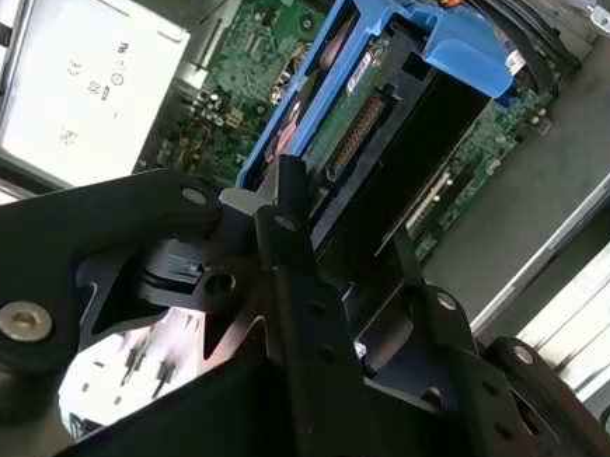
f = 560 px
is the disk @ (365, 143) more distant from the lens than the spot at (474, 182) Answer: No.
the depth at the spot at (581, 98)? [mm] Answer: 410 mm.
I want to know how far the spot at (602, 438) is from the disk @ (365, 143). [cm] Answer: 7.8 cm.
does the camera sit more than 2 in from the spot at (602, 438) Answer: Yes.
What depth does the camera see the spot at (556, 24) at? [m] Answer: 0.423 m.
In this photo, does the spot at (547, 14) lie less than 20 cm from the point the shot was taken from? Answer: No.
